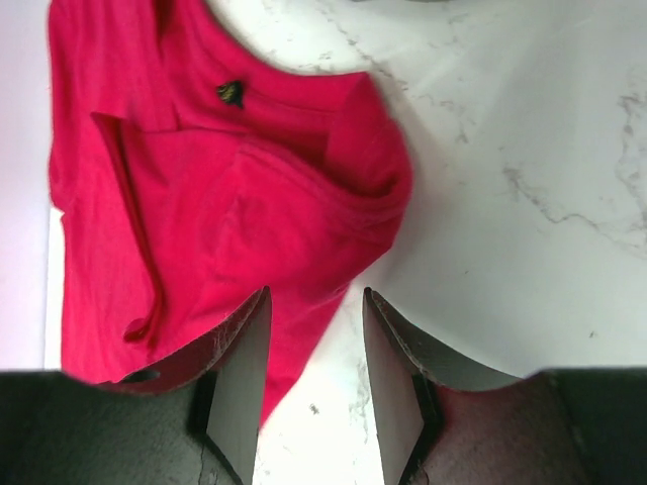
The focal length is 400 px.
For this image, determine the depth of the spot at (420, 437). Roughly is fine. 7 centimetres.
Check whether the distance from the camera to the spot at (539, 164) is below 20 centimetres. Yes.
In this image, is the spot at (123, 19) over 10 centimetres away from the camera? Yes.
Camera-to-spot at (353, 38) range? Roughly is fine. 14 centimetres.
Distance to the spot at (178, 279) exceeds distance to the spot at (362, 465) by how much? Roughly is fine. 7 centimetres.
